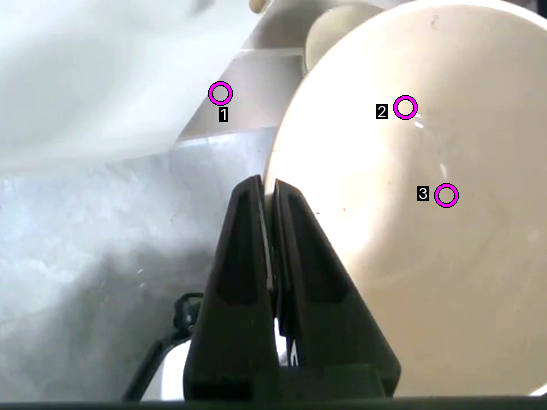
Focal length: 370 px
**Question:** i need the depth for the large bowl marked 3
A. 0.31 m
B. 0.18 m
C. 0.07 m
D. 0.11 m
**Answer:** B.

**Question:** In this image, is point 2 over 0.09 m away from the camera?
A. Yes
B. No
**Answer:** A.

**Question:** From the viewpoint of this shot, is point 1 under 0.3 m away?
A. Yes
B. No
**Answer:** B.

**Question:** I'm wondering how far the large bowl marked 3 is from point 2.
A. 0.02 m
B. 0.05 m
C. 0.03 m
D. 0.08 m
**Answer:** B.

